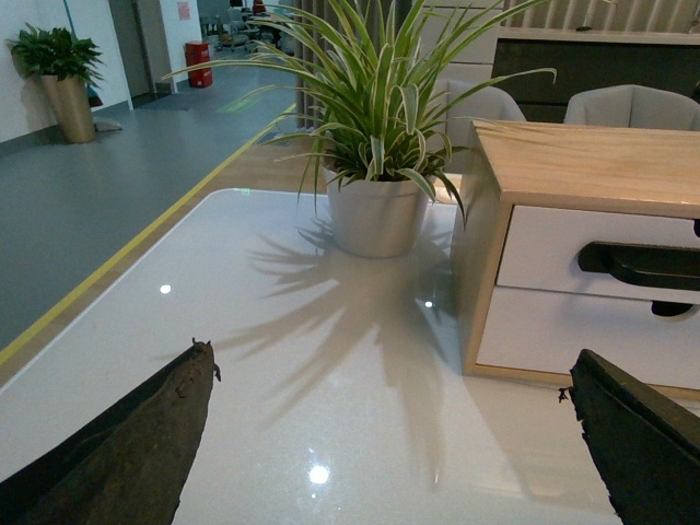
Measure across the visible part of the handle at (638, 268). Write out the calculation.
Actual span ≈ 3.4 cm
Edges: (637, 285), (640, 246)
Span in the image = √((640 − 637)² + (285 − 246)²) = 39 px
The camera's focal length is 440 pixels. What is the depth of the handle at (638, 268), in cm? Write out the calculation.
Distance from the camera = focal length × actual span ÷ span in the image = 440 × 3.4 ÷ 39 = 38.4 cm
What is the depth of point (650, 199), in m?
0.349
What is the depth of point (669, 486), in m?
0.072
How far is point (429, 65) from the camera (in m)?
0.565
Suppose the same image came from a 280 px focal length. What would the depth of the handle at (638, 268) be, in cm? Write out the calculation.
Distance from the camera = focal length × actual span ÷ span in the image = 280 × 3.4 ÷ 39 = 24.4 cm
